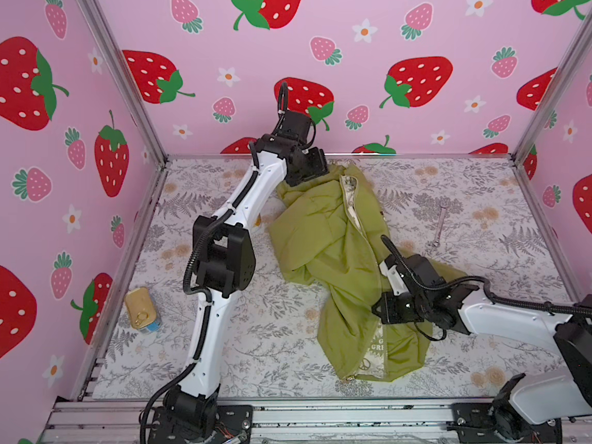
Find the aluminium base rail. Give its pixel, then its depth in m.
(475, 425), 0.751 m
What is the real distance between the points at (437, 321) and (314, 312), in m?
0.333
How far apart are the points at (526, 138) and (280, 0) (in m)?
0.868
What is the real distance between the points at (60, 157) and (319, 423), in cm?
78.7
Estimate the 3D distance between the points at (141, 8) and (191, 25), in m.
0.117
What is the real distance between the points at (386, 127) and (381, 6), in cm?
37.4
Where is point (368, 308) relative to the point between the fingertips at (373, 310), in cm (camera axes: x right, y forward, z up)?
-1.2, -0.1, 0.5
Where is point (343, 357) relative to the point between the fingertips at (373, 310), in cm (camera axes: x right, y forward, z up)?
-7.4, -6.9, -8.1
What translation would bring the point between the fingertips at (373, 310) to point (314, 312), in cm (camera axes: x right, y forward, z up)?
-14.1, 2.1, -1.2
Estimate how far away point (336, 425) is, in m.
0.771
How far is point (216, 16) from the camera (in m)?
0.924
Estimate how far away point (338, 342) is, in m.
0.838
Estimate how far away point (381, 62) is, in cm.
102.5
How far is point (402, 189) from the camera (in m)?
1.163
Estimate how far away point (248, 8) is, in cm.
90.7
